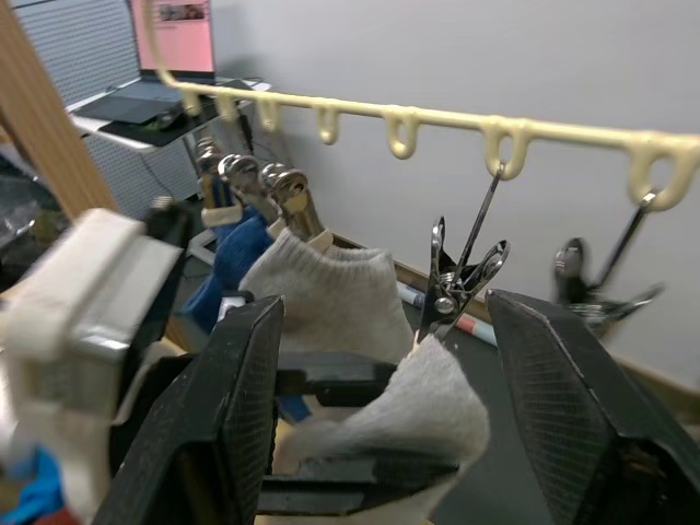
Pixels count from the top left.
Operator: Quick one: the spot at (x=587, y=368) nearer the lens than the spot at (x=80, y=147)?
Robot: yes
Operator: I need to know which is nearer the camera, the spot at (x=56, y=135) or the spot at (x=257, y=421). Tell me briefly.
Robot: The spot at (x=257, y=421).
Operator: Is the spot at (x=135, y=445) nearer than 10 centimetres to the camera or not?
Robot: yes
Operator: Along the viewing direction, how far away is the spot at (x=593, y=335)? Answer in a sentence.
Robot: It's about 7.4 centimetres away.
